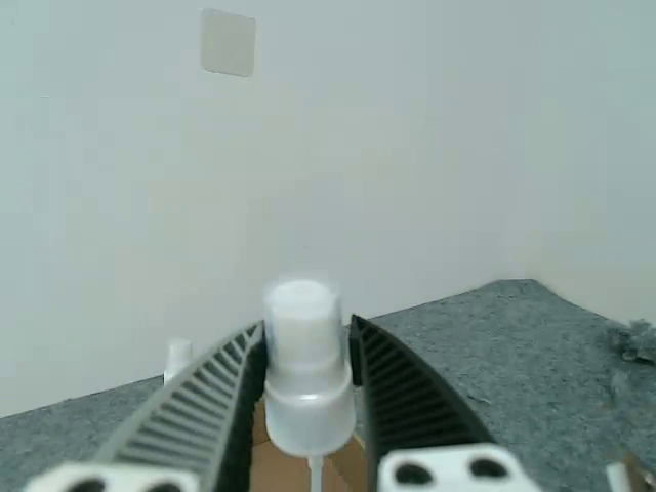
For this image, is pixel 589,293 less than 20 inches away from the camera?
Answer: Nope
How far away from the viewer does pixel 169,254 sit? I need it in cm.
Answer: 51.5 centimetres
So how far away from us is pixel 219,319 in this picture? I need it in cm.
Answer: 56.9 centimetres
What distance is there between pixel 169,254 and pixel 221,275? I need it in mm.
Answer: 68 millimetres
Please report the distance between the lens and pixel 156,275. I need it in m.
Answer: 0.513 metres
